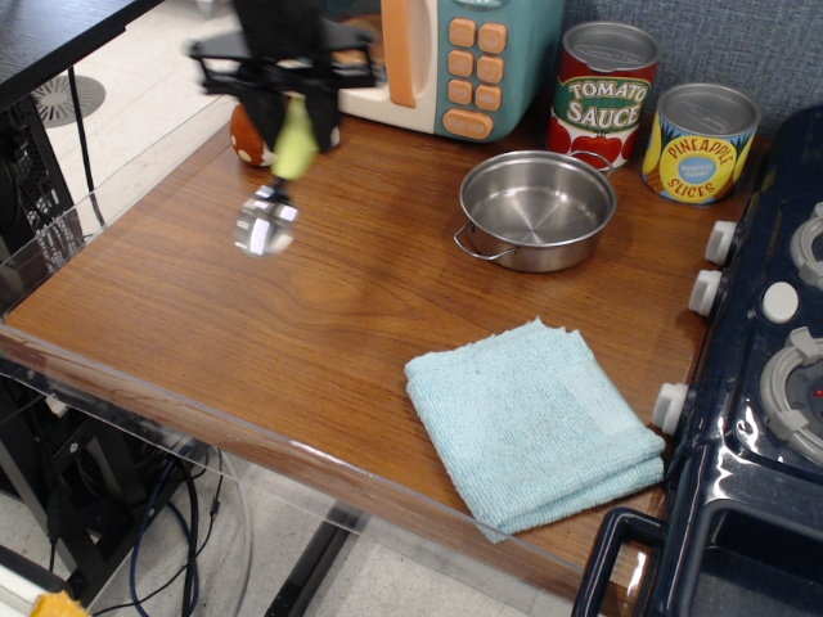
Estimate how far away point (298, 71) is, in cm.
41.9
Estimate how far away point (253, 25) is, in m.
0.387
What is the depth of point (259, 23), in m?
0.386
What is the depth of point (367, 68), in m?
0.408
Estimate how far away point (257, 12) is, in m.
0.381
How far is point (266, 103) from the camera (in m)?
0.424
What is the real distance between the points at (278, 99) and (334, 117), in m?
0.042
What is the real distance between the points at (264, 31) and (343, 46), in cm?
4.0
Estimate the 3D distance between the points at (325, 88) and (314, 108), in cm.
1.6
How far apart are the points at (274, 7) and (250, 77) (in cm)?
4.9
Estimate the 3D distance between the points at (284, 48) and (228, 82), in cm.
4.8
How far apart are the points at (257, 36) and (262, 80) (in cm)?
3.0
